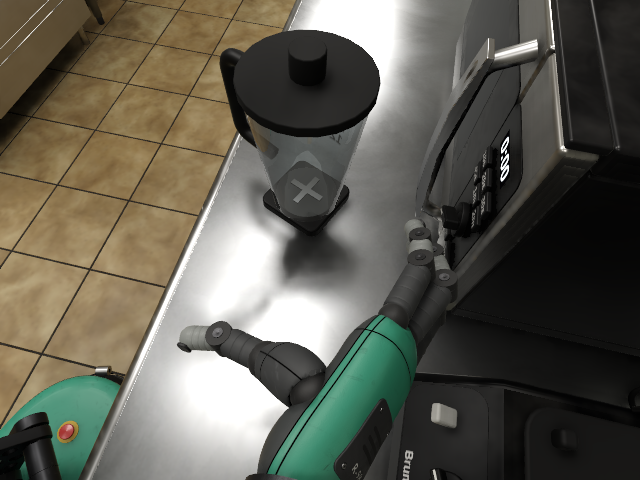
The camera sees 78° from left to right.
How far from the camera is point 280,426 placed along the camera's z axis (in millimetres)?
181

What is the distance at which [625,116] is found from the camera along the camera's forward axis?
9.22 inches

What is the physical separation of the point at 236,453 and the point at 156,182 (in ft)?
4.58

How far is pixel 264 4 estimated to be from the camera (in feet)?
7.26

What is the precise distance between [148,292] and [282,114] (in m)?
1.20

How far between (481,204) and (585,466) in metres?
0.22

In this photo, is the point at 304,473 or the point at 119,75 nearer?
the point at 304,473

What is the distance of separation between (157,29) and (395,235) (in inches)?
83.04

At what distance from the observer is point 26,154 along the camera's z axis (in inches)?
64.83

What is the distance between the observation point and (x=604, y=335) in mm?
428

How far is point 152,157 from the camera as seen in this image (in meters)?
1.66

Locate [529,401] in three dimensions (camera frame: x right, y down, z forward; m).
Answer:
(0.176, 0.136, 0.333)

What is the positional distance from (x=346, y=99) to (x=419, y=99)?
35.9 centimetres

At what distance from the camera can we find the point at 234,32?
82.00 inches

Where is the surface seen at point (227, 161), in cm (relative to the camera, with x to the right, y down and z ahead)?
(-14.0, -11.9, 59.8)

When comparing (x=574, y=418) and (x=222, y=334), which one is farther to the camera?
(x=574, y=418)

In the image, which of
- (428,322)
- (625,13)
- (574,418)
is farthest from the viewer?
(574,418)

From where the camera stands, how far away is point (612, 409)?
0.34 m

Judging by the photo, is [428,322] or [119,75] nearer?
[428,322]

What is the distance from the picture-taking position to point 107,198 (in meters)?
1.55

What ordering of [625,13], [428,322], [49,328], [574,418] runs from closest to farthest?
1. [428,322]
2. [625,13]
3. [574,418]
4. [49,328]

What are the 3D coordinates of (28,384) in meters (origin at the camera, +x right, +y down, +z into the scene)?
(-0.896, 0.444, 1.217)
